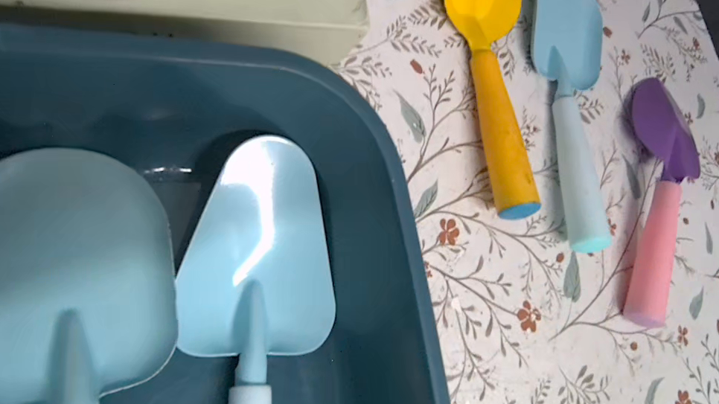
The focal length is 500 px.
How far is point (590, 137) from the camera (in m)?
0.38
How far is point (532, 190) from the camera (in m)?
0.29
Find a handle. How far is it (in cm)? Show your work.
Position in the image: (509, 169)
Edges: (474, 50), (522, 218)
Apparent size = √((522 − 474)² + (218 − 50)²) = 175 px
True size ≈ 10.6 cm
Depth = focal length × true size / apparent size = 500 × 10.6 / 175 = 30.3 cm
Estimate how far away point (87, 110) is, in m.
0.18
